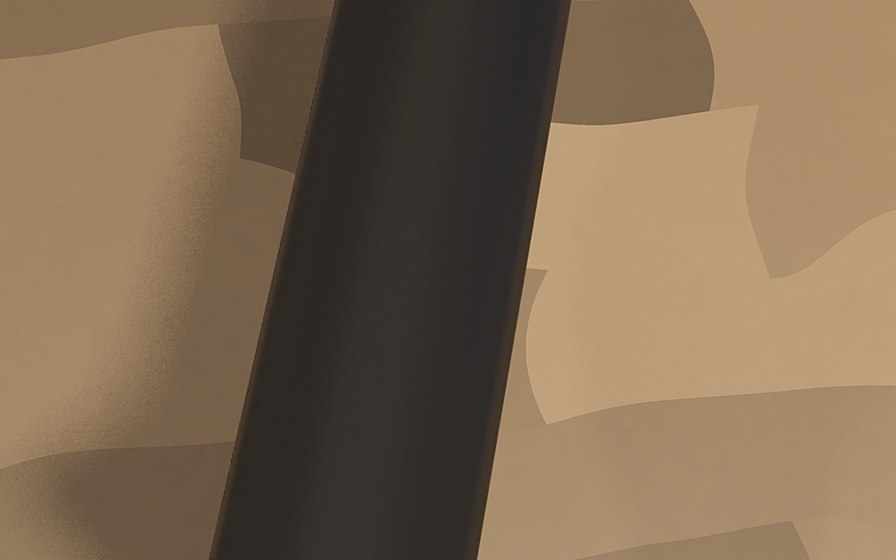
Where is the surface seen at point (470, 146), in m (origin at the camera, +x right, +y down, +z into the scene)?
(0.004, -0.021, 0.429)

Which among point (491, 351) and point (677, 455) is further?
point (677, 455)

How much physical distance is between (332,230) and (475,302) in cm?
2.5

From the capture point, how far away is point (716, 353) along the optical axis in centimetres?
68.5

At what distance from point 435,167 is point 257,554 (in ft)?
0.232

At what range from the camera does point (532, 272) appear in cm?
68.8

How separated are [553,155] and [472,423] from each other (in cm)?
28.8

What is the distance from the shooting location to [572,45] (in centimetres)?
69.8

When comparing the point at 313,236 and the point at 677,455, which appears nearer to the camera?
the point at 313,236

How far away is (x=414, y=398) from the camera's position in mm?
405

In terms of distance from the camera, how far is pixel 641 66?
2.286 ft

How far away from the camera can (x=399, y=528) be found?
0.394 metres

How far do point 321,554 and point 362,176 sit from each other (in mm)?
66

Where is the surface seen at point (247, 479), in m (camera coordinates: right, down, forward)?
(-0.030, 0.030, 0.403)

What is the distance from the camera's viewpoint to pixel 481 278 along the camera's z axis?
1.380 feet

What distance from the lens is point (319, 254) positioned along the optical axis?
0.419 metres

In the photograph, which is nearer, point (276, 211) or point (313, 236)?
point (313, 236)

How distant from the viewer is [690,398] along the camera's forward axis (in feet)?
2.241

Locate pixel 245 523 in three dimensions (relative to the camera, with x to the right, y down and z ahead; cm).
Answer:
(-3.0, 3.6, 39.8)

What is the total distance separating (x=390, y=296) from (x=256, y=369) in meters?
0.025
